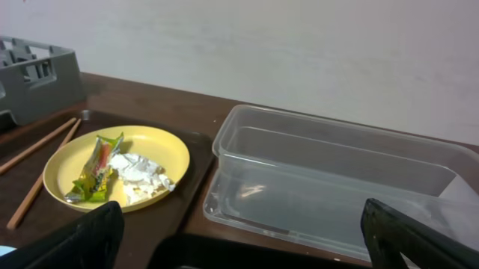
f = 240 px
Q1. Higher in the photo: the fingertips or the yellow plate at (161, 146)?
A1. The yellow plate at (161, 146) is higher in the photo.

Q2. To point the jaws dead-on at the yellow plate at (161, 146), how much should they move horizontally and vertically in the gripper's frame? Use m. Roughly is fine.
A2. The gripper should go 0.13 meters left and 0.12 meters down.

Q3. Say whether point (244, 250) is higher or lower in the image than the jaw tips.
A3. Point (244, 250) is lower in the image.

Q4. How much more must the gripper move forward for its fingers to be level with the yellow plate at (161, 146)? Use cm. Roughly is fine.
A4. 29 centimeters or so.

